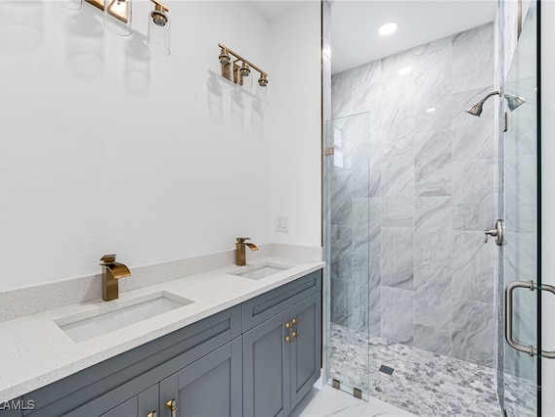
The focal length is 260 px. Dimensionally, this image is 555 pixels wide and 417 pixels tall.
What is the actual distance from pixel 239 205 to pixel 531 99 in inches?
59.9

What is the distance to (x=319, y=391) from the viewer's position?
184cm

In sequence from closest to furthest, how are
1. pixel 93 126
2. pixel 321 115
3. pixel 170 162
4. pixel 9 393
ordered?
pixel 9 393
pixel 93 126
pixel 170 162
pixel 321 115

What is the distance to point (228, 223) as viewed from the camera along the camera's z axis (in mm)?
1752

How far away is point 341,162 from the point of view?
6.21ft

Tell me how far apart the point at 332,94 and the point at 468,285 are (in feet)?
7.40

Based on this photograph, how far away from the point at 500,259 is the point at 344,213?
1.04m

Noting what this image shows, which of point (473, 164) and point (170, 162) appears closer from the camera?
point (170, 162)

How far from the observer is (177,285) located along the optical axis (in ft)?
4.30

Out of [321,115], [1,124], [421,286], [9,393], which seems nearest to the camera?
[9,393]

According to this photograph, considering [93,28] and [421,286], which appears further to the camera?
[421,286]

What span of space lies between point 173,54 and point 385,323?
2.75m

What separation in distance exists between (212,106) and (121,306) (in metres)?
1.22

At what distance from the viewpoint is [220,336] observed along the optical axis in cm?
106

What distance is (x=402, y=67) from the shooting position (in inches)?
95.5

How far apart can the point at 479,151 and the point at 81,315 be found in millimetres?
2734

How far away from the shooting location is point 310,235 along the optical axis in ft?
6.26

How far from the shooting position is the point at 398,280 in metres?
2.44

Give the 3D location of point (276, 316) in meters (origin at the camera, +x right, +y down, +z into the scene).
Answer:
(-0.01, 0.57, 1.37)

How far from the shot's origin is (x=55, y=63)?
1.03 meters

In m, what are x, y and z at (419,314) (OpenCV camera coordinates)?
(1.28, 0.95, 2.32)

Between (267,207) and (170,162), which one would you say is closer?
(170,162)

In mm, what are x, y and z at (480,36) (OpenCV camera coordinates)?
(1635, -1381, 2080)
